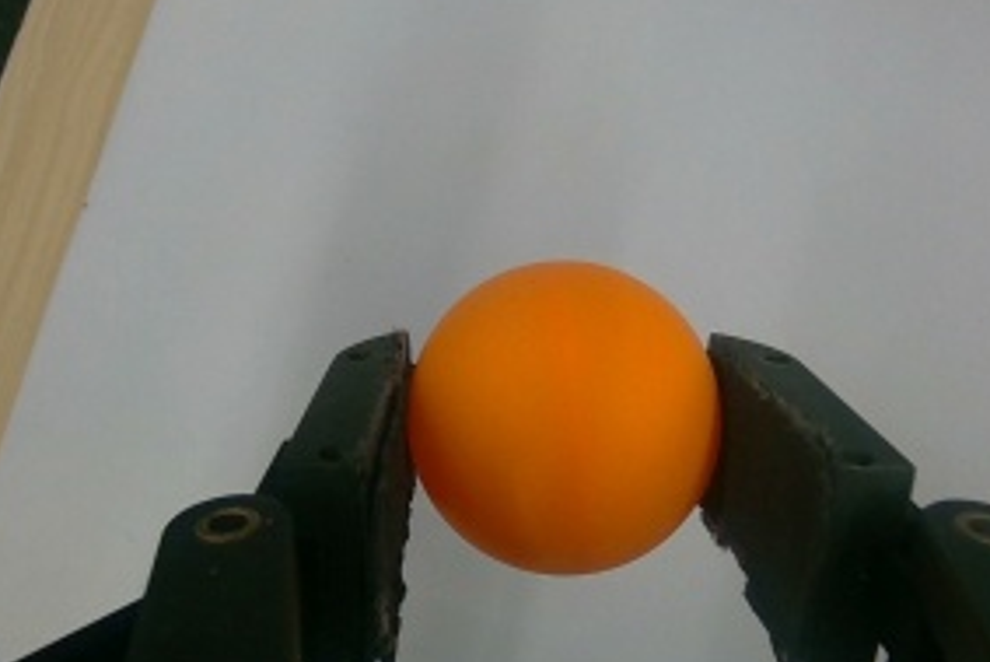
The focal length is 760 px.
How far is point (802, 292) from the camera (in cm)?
25.2
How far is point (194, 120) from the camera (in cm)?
33.6
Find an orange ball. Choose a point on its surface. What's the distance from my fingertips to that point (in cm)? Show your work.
Where the fingertips would meet: at (558, 397), depth ≈ 11.4 cm
Orange ball: at (561, 429), depth ≈ 7.8 cm
Ahead = object depth - fingertip depth = 7.8 - 11.4 = -3.6 cm
Right of the fingertips ≈ -0.3 cm
Down from the fingertips ≈ 0.1 cm
Total distance = √(ahead² + right² + down²) = √((-3.6)² + (-0.3)² + 0.1²) = 3.6 cm
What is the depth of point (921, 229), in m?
0.246
